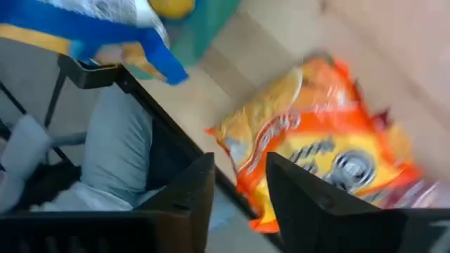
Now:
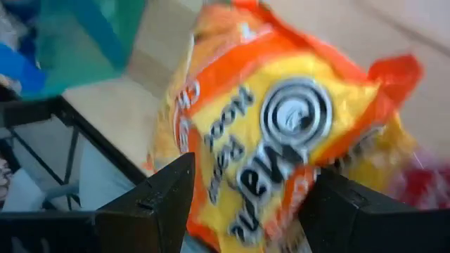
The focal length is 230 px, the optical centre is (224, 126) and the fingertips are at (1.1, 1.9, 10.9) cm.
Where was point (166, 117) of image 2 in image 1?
[256, 118]
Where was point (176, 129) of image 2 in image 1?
[263, 130]
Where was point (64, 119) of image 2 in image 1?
[124, 86]
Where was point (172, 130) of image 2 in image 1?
[257, 128]
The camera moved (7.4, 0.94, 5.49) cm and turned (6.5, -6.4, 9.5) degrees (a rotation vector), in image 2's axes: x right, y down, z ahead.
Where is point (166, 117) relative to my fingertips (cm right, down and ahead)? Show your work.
In image 1: (256, 118)
Lens distortion: small
Without the rotation = (256, 118) rotated by (-6.5, 6.4, -9.5) degrees = (283, 137)
Parallax in x = 283 - 166 = 117 px
Pixels from centre = 283 - 224 = 59 px
Depth = (focal length * move right - pixels from centre * move ahead) / parallax = (230 * 7.4 - 59 * 5.49) / 117 = (1702 - 323.91) / 117 = 1378.09 / 117 = 11.8 cm
Right of the camera = (x - centre x) * depth / focal length = (166 - 224) * 11.8 / 230 = -3.0 cm
Down from the camera = (y - centre y) * depth / focal length = (117 - 126) * 11.8 / 230 = -0.5 cm
Offset = (right, down, depth) - fingertips = (-3.0, -0.5, 11.8) - (1.1, 1.9, 10.9) = (-4.1, -2.4, 0.9) cm
Is that point where the fingertips would close? no
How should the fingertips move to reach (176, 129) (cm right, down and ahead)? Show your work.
In image 1: (263, 130)
Lens distortion: small
Without the rotation = (263, 130) rotated by (-6.5, 6.4, -9.5) degrees = (293, 148)
Parallax in x = 293 - 176 = 117 px
Pixels from centre = 293 - 224 = 69 px
Depth = (focal length * move right - pixels from centre * move ahead) / parallax = (230 * 7.4 - 69 * 5.49) / 117 = (1702 - 378.81) / 117 = 1323.19 / 117 = 11.3 cm
Right of the camera = (x - centre x) * depth / focal length = (176 - 224) * 11.3 / 230 = -2.4 cm
Down from the camera = (y - centre y) * depth / focal length = (129 - 126) * 11.3 / 230 = 0.1 cm
Offset = (right, down, depth) - fingertips = (-2.4, 0.1, 11.3) - (1.1, 1.9, 10.9) = (-3.5, -1.8, 0.4) cm
Is that point where the fingertips would close? maybe
